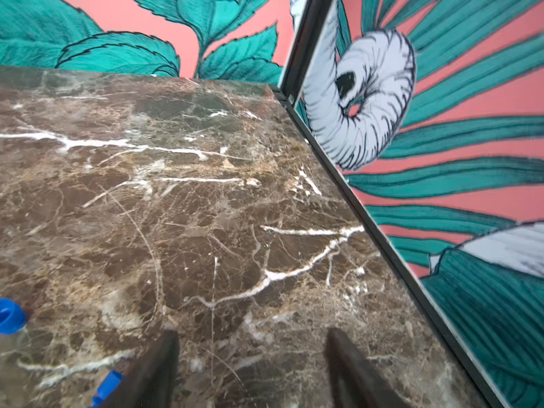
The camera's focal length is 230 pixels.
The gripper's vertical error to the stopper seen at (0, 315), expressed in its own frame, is 2.1 cm down.
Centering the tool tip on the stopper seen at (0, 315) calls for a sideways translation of 14.3 cm to the left.
